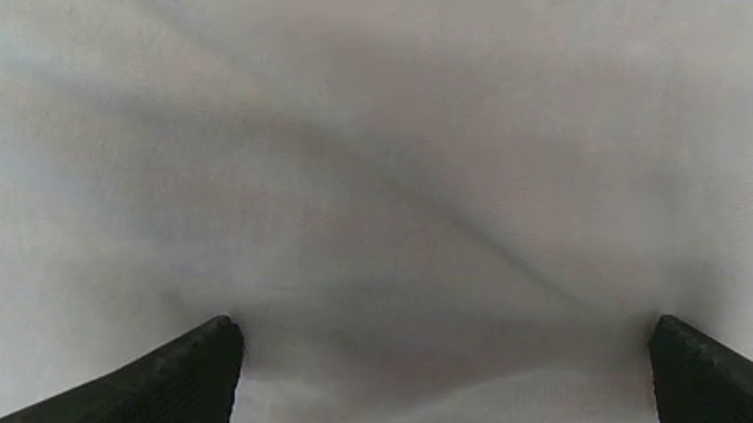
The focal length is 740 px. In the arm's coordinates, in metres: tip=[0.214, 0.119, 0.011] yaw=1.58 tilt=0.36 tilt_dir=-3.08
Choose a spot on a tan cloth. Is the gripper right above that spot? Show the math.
Tan cloth: at (442, 82)
Where the gripper would land: (443, 329)
Error right in the image ≈ 0.000 m
Error up in the image ≈ 0.052 m
Image right, in the arm's axes = (cos(yaw), sin(yaw)) = (cos(1.58), sin(1.58)) = (-0.009, 1.000)
Image up, in the arm's axes = (-sin(yaw), cos(yaw)) = (-1.000, -0.009)
Move = error right · image right + error up · image up = 0.000 · (-0.009, 1.000) + 0.052 · (-1.000, -0.009) = (-0.052, 0.000) m
Target = tip + move = (0.214, 0.119) + (-0.052, 0.000) = (0.162, 0.119) m
Distance to move = √((-0.052)² + 0.000²) = 0.052 m
Lined up (within 0.02 m)? 0.052 ≥ 0.02, so no
